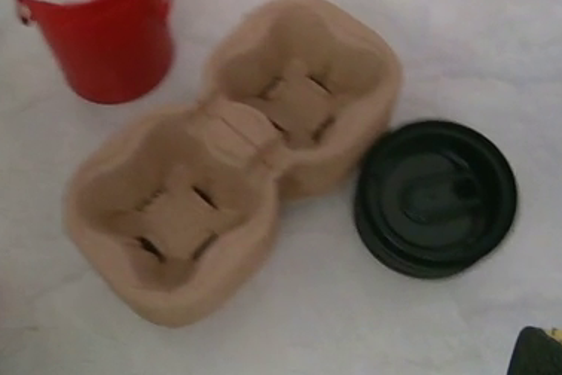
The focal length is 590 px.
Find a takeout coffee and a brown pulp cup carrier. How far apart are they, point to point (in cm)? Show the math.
Takeout coffee: at (433, 197), depth ≈ 35.6 cm
Brown pulp cup carrier: at (234, 168), depth ≈ 32.4 cm
Difference in the image plane ≈ 12.4 cm
Depth difference = 35.6 - 32.4 = 3.2 cm
Total distance = sqrt(difference in the image plane^2 + depth difference^2) = sqrt(12.4^2 + 3.2^2) = 12.8 cm
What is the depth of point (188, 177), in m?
0.362
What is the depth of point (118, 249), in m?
0.307
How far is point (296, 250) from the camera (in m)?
0.387
